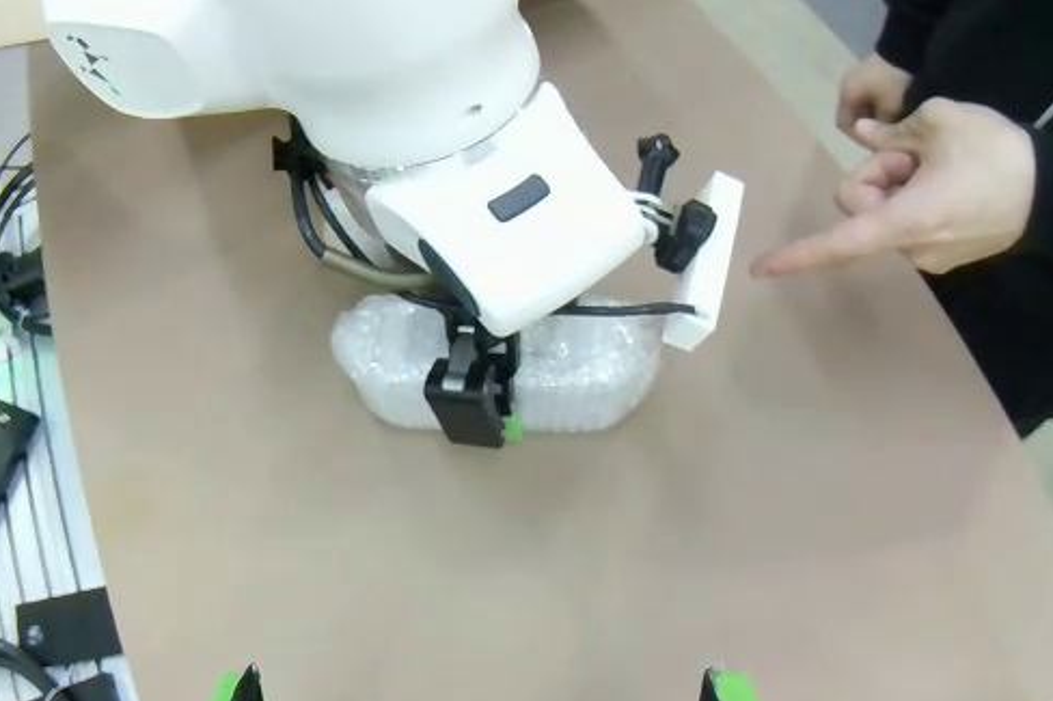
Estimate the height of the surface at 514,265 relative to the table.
227 mm

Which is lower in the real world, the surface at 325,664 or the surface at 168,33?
the surface at 325,664

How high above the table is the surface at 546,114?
243 mm

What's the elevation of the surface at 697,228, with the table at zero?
198 mm

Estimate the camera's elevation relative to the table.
442 mm

